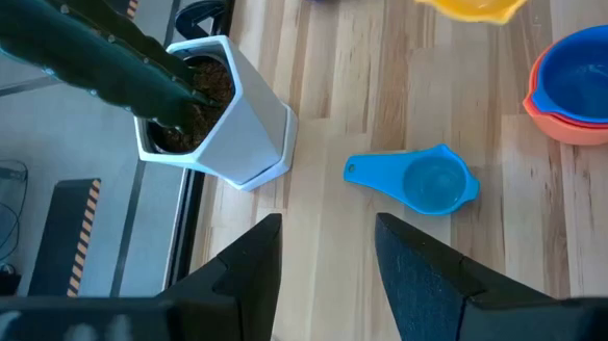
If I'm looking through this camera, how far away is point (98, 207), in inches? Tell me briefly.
Approximately 78.1 inches.
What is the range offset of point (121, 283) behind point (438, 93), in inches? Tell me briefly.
Just about 54.6 inches.
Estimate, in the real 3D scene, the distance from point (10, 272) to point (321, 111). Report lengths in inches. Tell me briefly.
Straight line: 108.3 inches.
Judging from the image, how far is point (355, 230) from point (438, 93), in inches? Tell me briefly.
6.7 inches
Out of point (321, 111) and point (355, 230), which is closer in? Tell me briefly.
Closer: point (355, 230)
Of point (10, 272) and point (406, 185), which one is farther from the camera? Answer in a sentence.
I think point (10, 272).
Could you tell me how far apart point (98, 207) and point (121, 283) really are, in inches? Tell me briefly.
~20.4 inches
